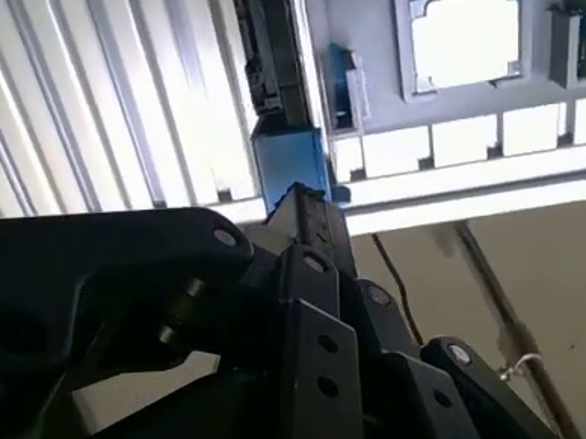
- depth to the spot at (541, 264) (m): 1.325
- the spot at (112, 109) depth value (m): 0.341
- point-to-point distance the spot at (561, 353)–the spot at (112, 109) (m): 1.383
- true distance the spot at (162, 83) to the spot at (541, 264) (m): 1.185
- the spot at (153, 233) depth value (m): 0.102
